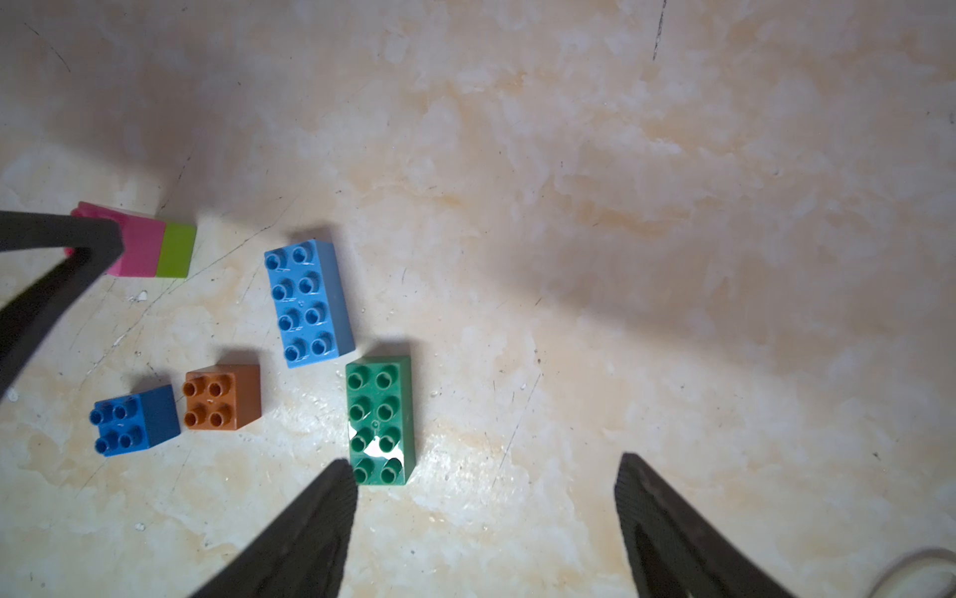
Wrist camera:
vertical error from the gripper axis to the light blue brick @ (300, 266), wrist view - Up: 0.6 inches.
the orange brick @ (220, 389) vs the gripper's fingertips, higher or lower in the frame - Higher.
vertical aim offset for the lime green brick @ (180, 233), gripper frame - Up: 1.1 inches.
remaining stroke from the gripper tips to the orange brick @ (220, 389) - 3.5 inches.
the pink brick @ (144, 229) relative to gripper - Left: 7.4 inches, up: 1.4 inches, forward: 4.6 inches.
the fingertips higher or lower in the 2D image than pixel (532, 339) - Lower.
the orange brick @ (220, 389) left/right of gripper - Left.
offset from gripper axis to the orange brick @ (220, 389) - Left: 6.1 inches, down: 1.8 inches.
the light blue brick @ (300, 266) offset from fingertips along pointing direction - 4.5 inches.
